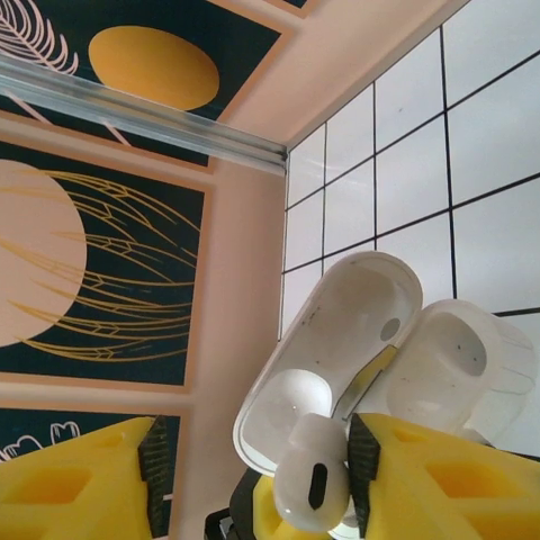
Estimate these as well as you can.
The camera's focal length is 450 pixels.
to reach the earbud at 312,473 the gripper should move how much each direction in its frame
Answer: Go 13 mm to the right, 13 mm down and 2 mm forward.
